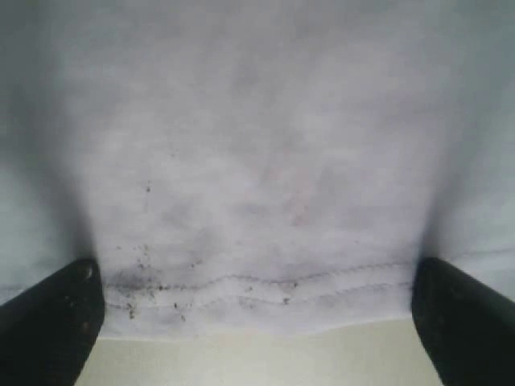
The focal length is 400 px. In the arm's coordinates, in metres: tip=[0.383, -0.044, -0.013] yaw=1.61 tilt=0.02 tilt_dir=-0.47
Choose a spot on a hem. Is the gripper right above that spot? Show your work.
Hem: at (257, 290)
Going straight down, the gripper lands at: (261, 290)
Gap right in the picture ≈ -0.001 m
Gap up in the picture ≈ -0.001 m
Picture right, in the arm's axes = (cos(yaw), sin(yaw)) = (cos(1.61), sin(1.61)) = (-0.039, 0.999)
Picture up, in the arm's axes = (-sin(yaw), cos(yaw)) = (-0.999, -0.039)
Move = gap right × picture right + gap up × picture up = -0.001 × (-0.039, 0.999) + (-0.001) × (-0.999, -0.039) = (0.001, -0.001) m
Target = tip + move = (0.383, -0.044) + (0.001, -0.001) = (0.384, -0.045) m
Distance to move = √(0.001² + (-0.001)²) = 0.001 m
Lined up (within 0.02 m)? 0.001 < 0.02, so yes
